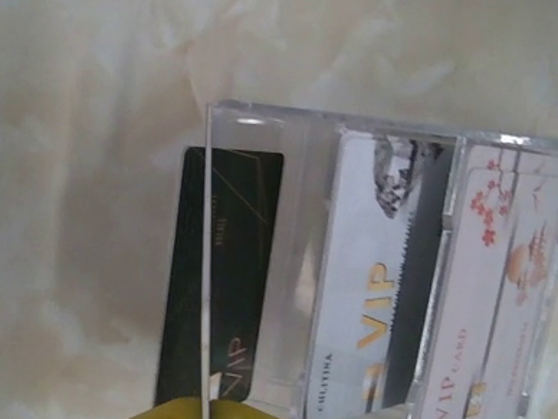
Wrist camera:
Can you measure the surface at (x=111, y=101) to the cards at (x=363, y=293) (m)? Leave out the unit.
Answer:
0.123
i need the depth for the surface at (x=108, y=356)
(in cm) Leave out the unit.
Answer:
23.1
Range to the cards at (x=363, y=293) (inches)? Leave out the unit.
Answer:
6.7
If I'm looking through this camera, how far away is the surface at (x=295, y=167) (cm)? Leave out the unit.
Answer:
21.4
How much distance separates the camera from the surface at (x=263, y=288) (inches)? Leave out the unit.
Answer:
7.5
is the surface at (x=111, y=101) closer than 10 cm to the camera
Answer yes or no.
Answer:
No
